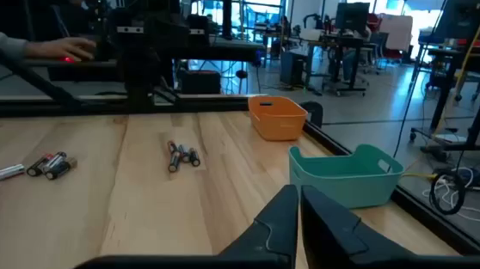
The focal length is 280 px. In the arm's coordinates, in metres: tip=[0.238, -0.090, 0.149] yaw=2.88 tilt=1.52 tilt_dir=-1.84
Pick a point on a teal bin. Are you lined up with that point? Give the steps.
Teal bin: at (351, 177)
Where the gripper would land if lowered vertically: below the picture
Offset right in the picture ≈ 0.095 m
Offset up in the picture ≈ 0.197 m
Picture right, in the arm's axes = (cos(yaw), sin(yaw)) = (cos(2.88), sin(2.88)) = (-0.966, 0.259)
Picture up, in the arm's axes = (-sin(yaw), cos(yaw)) = (-0.259, -0.966)
Move = offset right * picture right + offset up * picture up = 0.095 * (-0.966, 0.259) + 0.197 * (-0.259, -0.966) = (-0.143, -0.166) m
Goal = tip + move = (0.238, -0.090) + (-0.143, -0.166) = (0.095, -0.256) m
Length of the move = sqrt((-0.143)^2 + (-0.166)^2) = 0.219 m
Lined up (within 0.02 m)? 0.219 >= 0.02, so no
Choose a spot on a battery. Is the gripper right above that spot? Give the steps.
Battery: at (58, 169)
Where the gripper would land if lowered vertically: below the picture
Offset right in the picture ≈ -0.304 m
Offset up in the picture ≈ 0.266 m
Picture right, in the arm's axes = (cos(yaw), sin(yaw)) = (cos(2.88), sin(2.88)) = (-0.966, 0.259)
Picture up, in the arm's axes = (-sin(yaw), cos(yaw)) = (-0.259, -0.966)
Move = offset right * picture right + offset up * picture up = -0.304 * (-0.966, 0.259) + 0.266 * (-0.259, -0.966) = (0.225, -0.336) m
Goal = tip + move = (0.238, -0.090) + (0.225, -0.336) = (0.463, -0.426) m
Length of the move = sqrt(0.225^2 + (-0.336)^2) = 0.404 m
Lined up (within 0.02 m)? 0.404 >= 0.02, so no
